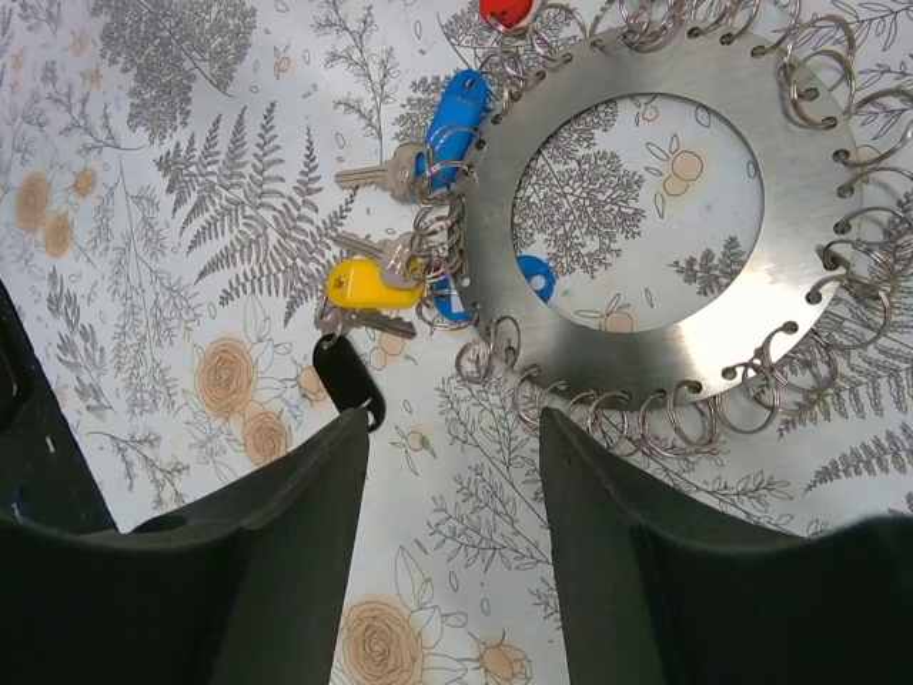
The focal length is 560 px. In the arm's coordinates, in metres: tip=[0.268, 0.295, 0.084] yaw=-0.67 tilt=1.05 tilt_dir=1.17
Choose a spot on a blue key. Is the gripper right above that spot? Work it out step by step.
Blue key: pixel (461, 110)
Where the gripper would land: (532, 419)
Error right in the image ≈ -0.023 m
Error up in the image ≈ 0.122 m
Image right, in the arm's axes = (cos(yaw), sin(yaw)) = (cos(-0.67), sin(-0.67)) = (0.784, -0.621)
Image up, in the arm's axes = (-sin(yaw), cos(yaw)) = (0.621, 0.784)
Move = error right * image right + error up * image up = -0.023 * (0.784, -0.621) + 0.122 * (0.621, 0.784) = (0.058, 0.110) m
Goal = tip + move = (0.268, 0.295) + (0.058, 0.110) = (0.326, 0.405) m
Distance to move = sqrt(0.058^2 + 0.110^2) = 0.124 m
Lined up (within 0.02 m)? 0.124 >= 0.02, so no
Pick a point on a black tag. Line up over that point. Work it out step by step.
Black tag: pixel (350, 386)
Where the gripper would land: (532, 419)
Error right in the image ≈ -0.081 m
Error up in the image ≈ 0.014 m
Image right, in the arm's axes = (cos(yaw), sin(yaw)) = (cos(-0.67), sin(-0.67)) = (0.784, -0.621)
Image up, in the arm's axes = (-sin(yaw), cos(yaw)) = (0.621, 0.784)
Move = error right * image right + error up * image up = -0.081 * (0.784, -0.621) + 0.014 * (0.621, 0.784) = (-0.055, 0.061) m
Goal = tip + move = (0.268, 0.295) + (-0.055, 0.061) = (0.213, 0.356) m
Distance to move = sqrt((-0.055)^2 + 0.061^2) = 0.082 m
Lined up before the move (within 0.02 m)? 0.082 >= 0.02, so no
